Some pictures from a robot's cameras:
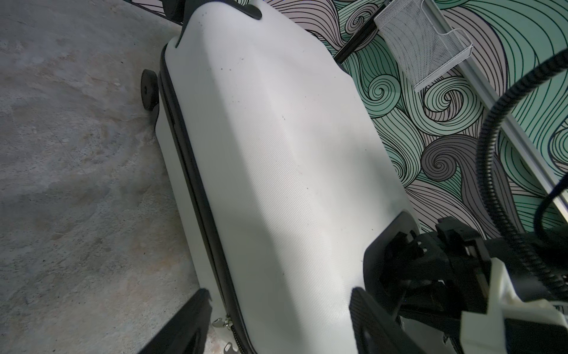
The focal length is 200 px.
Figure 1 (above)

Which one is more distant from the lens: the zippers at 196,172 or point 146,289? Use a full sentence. Measured from the camera, the farther of the zippers at 196,172 and point 146,289 is point 146,289.
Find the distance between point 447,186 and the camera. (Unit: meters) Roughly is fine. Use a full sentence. Seen from the camera, point 447,186 lies at a depth of 0.63 m.
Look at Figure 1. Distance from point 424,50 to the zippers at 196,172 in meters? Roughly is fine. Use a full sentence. The distance from the zippers at 196,172 to point 424,50 is 0.72 m.
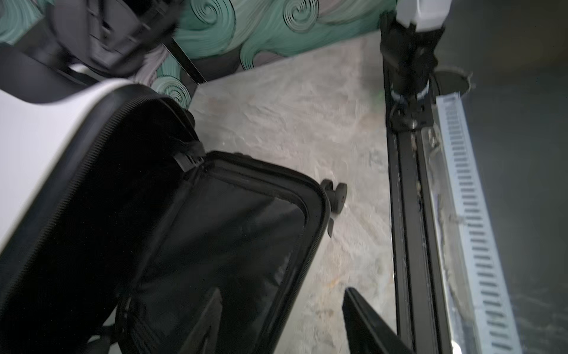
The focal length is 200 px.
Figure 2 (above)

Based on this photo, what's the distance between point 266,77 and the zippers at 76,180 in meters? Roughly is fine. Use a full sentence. Point 266,77 and the zippers at 76,180 are 0.62 m apart.
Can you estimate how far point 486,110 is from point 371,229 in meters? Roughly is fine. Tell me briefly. Straight-line distance, point 371,229 to point 486,110: 0.29 m.
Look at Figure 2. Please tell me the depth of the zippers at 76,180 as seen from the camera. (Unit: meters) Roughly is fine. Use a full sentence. The zippers at 76,180 appear at a camera distance of 0.14 m.
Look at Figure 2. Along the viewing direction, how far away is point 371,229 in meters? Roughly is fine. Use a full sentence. Point 371,229 is at a depth of 0.35 m.
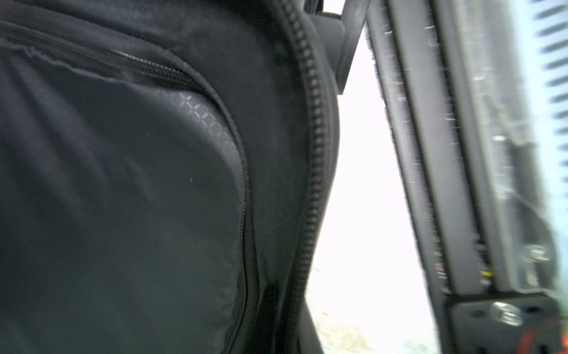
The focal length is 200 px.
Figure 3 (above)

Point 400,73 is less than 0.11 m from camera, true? No
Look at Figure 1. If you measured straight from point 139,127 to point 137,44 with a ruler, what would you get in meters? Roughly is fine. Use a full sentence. The distance from point 139,127 to point 137,44 is 0.17 m.
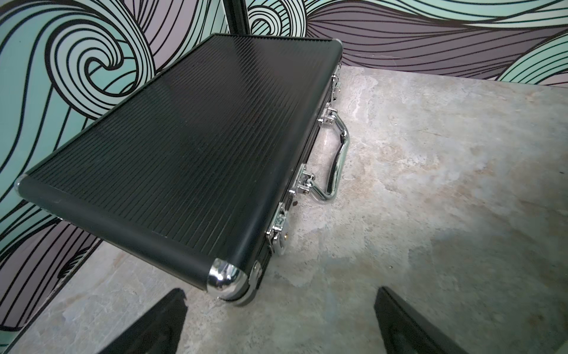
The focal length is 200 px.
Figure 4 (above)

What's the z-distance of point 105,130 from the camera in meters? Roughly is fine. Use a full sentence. The estimated depth of point 105,130 from the camera is 0.19 m.
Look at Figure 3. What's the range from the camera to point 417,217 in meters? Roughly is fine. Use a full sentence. The depth at point 417,217 is 0.17 m.
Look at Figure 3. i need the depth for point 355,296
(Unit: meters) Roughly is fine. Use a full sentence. Point 355,296 appears at a camera distance of 0.19 m.
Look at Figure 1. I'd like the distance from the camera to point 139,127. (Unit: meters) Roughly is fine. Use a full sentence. The z-distance from the camera to point 139,127 is 0.30 m.
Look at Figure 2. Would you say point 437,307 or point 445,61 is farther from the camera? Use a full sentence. Of point 437,307 and point 445,61, the one sitting further away is point 445,61.
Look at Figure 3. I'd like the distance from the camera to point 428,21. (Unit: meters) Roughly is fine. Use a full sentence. Looking through the camera, point 428,21 is about 0.15 m away.
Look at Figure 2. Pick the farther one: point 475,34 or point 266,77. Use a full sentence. Between point 475,34 and point 266,77, the object deeper in the scene is point 266,77.
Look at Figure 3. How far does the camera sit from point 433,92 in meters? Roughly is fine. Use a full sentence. The range from the camera to point 433,92 is 0.16 m.
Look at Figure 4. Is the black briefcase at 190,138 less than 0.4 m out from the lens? Yes
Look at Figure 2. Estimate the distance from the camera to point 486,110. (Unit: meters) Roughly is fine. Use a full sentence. Along the camera's viewing axis, point 486,110 is 0.36 m out.
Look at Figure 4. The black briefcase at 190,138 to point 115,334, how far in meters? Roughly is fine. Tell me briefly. Straight-line distance, the black briefcase at 190,138 to point 115,334: 0.15 m.
